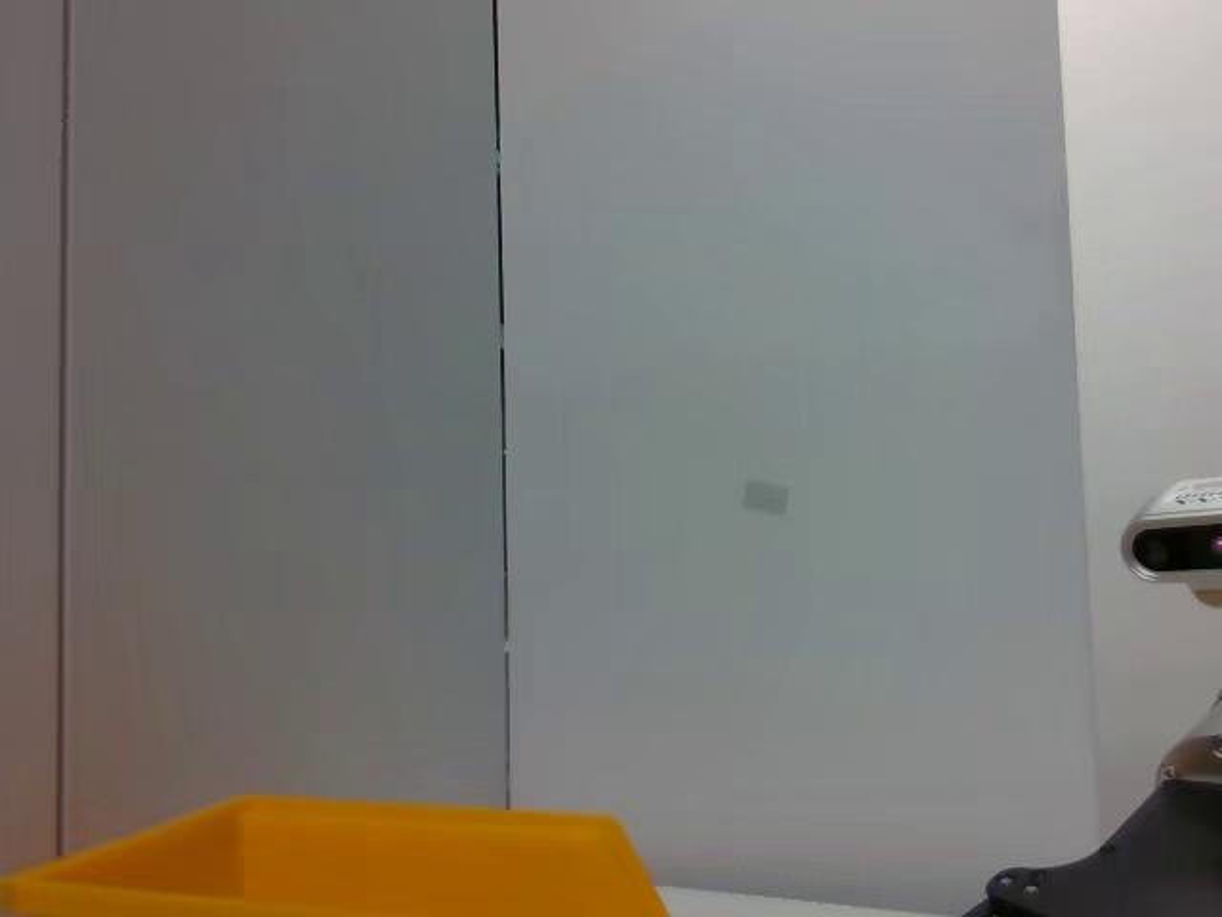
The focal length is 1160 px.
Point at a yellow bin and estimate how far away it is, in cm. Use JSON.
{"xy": [249, 858], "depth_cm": 52.6}
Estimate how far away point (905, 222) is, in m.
0.79
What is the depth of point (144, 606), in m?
0.55
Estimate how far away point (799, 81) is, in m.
0.83
